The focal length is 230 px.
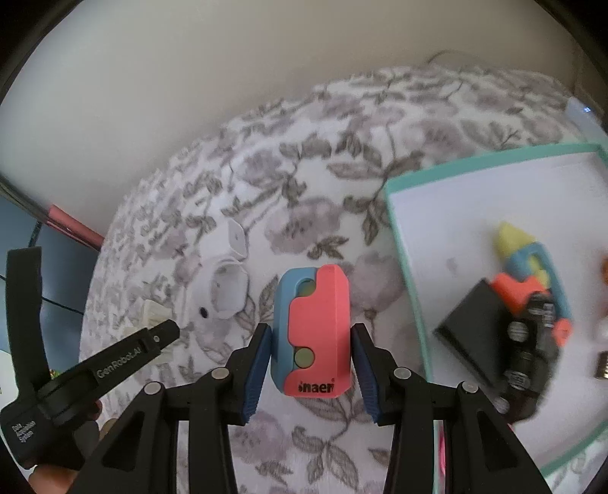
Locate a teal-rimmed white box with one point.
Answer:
(406, 243)

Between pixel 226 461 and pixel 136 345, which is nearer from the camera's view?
pixel 226 461

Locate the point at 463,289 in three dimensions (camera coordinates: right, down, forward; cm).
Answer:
(10.3, 1.4, 13.1)

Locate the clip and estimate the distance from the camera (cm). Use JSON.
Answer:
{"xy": [154, 310], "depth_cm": 16.5}

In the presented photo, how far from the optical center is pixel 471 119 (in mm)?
167

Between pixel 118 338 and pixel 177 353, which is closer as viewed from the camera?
pixel 177 353

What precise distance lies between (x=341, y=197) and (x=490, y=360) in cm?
17.3

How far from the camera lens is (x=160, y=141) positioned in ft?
1.526

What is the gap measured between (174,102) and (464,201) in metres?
0.567

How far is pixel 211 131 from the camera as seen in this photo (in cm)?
41.9

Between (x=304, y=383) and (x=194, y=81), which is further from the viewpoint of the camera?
(x=194, y=81)

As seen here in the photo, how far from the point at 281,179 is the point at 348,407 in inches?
9.01

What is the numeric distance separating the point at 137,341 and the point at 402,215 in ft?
0.654

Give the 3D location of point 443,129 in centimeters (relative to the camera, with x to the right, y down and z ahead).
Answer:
(13.7, -14.1, 17.7)

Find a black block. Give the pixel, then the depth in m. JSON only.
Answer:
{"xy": [472, 323], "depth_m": 0.099}

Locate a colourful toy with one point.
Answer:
(528, 270)

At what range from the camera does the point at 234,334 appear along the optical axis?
20.1cm

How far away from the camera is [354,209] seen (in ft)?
0.631

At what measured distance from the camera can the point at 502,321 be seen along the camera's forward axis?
9.1 cm

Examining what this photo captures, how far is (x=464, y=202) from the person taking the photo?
0.483 ft

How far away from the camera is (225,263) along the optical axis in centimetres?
19.2
